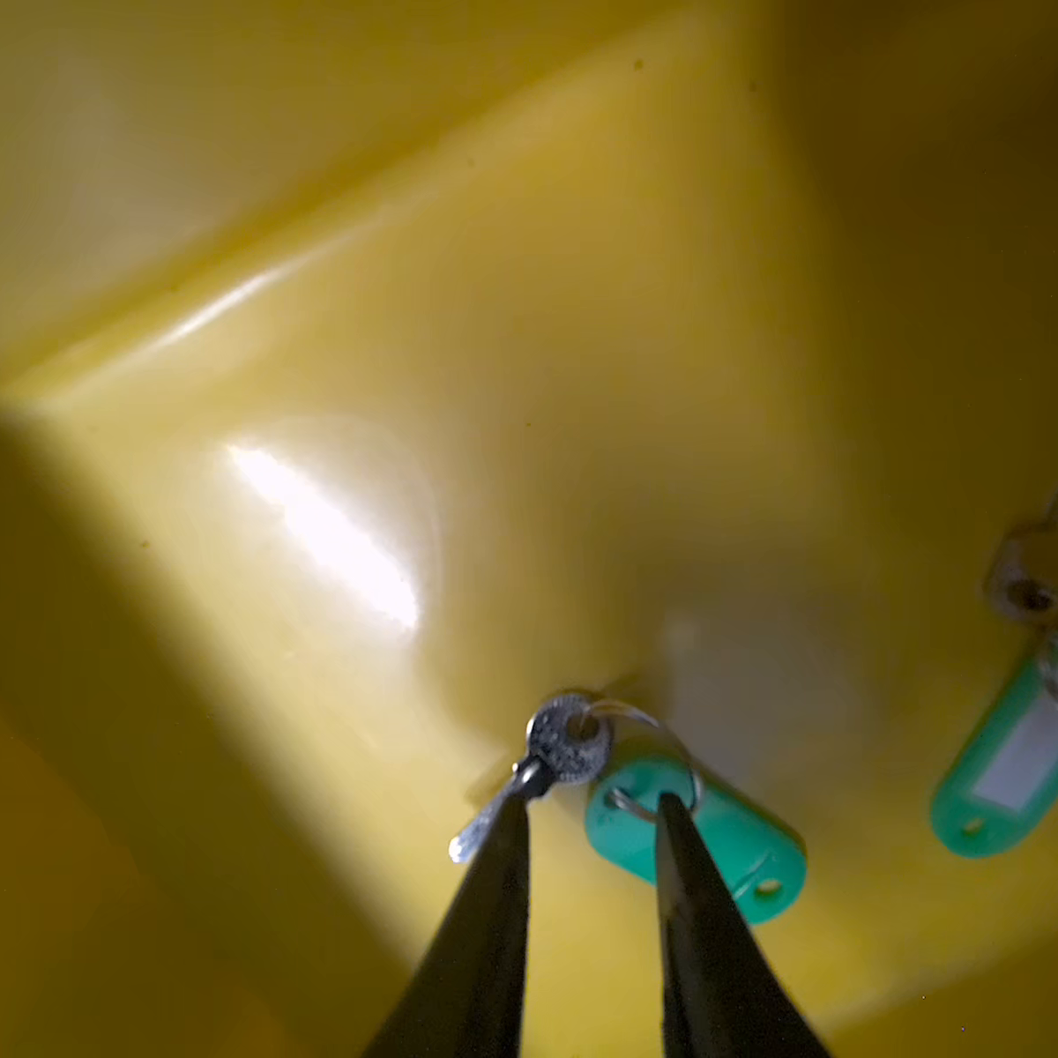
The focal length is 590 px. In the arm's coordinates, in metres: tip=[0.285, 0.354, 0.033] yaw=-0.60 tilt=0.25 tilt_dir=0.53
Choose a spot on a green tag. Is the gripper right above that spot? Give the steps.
Green tag: at (1030, 747)
Where the gripper would land: (572, 791)
Error right in the picture ~ 0.089 m
Error up in the picture ~ 0.004 m
Picture right, in the arm's axes = (cos(yaw), sin(yaw)) = (cos(-0.60), sin(-0.60)) = (0.825, -0.565)
Picture up, in the arm's axes = (-sin(yaw), cos(yaw)) = (0.565, 0.825)
Move = error right * picture right + error up * picture up = 0.089 * (0.825, -0.565) + 0.004 * (0.565, 0.825) = (0.076, -0.047) m
Target = tip + move = (0.285, 0.354) + (0.076, -0.047) = (0.361, 0.307) m
Length of the move = sqrt(0.076**2 + (-0.047)**2) = 0.089 m
Lined up (within 0.02 m)? 0.089 >= 0.02, so no
